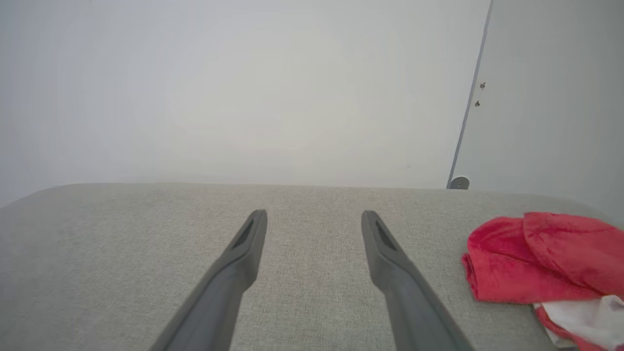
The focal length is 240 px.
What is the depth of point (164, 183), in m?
0.473
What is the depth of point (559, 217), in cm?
20.6
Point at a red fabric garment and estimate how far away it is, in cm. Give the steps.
Position in the image: (544, 257)
Edges: (543, 212), (543, 302)
Size in pixels = 302 - 212 = 90 px
Real size ~ 7.4 cm
Depth = focal length * real size / size in pixels = 240 * 7.4 / 90 = 19.7 cm
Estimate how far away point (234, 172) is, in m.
0.656
